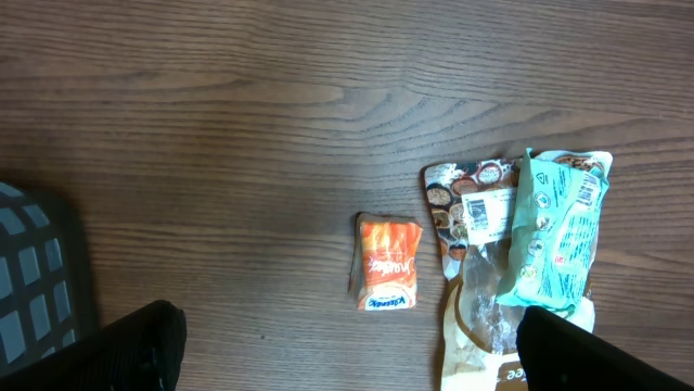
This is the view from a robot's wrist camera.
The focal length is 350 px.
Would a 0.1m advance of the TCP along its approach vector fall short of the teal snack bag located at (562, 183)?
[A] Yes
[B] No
[A] Yes
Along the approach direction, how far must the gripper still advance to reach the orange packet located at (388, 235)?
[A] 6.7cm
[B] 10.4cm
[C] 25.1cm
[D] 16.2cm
[D] 16.2cm
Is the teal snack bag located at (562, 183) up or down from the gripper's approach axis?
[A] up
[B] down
[B] down
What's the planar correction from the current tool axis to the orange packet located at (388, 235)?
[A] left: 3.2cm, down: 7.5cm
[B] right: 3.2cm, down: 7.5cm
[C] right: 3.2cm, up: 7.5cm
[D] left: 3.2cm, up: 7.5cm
[B] right: 3.2cm, down: 7.5cm
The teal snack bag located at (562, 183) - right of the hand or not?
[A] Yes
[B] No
[A] Yes
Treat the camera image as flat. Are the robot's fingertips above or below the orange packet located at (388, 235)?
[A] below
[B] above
[A] below
